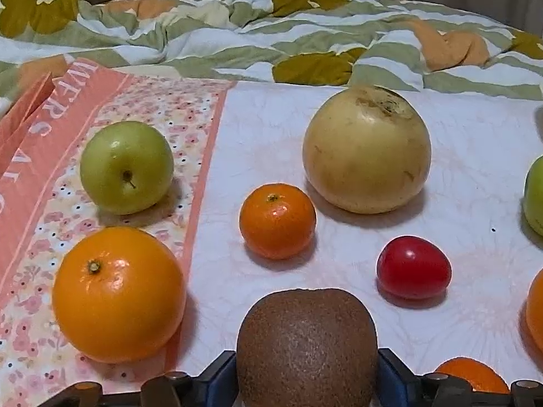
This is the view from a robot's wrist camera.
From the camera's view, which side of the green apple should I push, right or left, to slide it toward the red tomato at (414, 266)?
left

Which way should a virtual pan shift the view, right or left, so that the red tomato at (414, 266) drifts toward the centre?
right

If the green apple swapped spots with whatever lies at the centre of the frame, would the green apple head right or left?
right

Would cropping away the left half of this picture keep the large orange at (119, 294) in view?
no

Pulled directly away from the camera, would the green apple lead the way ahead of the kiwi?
yes

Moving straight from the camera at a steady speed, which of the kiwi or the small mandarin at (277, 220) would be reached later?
the small mandarin

